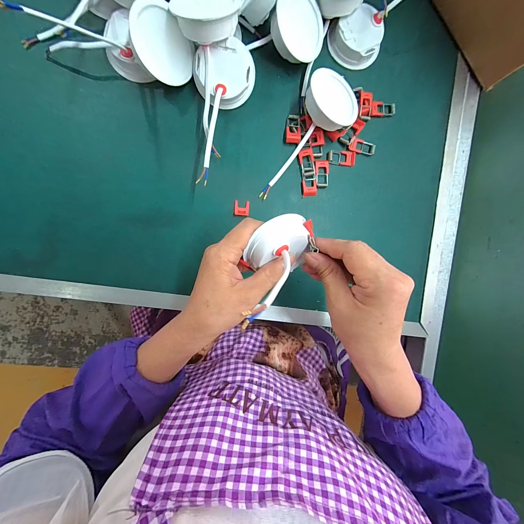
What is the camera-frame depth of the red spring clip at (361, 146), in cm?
32.6
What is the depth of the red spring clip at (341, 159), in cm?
32.4
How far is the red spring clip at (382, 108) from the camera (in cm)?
32.7
